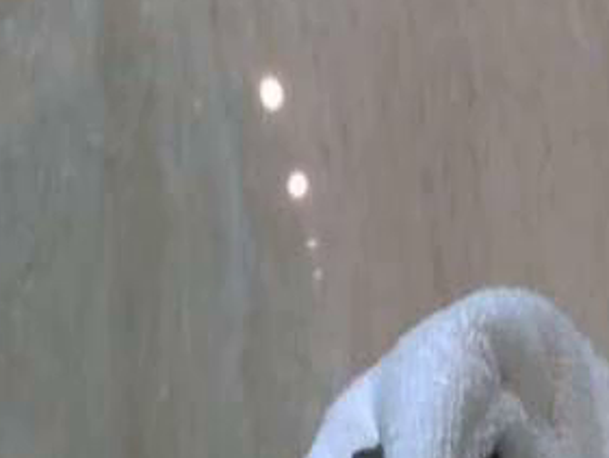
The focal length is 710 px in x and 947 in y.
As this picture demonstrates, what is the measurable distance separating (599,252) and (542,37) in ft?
0.288

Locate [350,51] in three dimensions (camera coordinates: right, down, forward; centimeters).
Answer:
(2.4, -6.8, 35.7)

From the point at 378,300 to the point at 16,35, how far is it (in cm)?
21.1

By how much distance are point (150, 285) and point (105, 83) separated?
3.26 inches

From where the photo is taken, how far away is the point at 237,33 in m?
0.365

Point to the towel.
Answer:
(523, 370)

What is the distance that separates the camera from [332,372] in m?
0.325

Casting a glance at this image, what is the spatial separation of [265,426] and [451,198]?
0.119 metres

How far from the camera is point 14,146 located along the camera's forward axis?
1.196ft

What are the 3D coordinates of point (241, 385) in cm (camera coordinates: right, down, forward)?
(-2.8, 5.4, 32.9)

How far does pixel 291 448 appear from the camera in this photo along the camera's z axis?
32.0cm

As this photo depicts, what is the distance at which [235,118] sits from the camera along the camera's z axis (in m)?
0.356

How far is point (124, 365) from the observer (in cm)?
33.7

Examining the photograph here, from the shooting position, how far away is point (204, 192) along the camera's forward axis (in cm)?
34.9

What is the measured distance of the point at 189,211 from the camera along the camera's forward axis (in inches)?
13.71
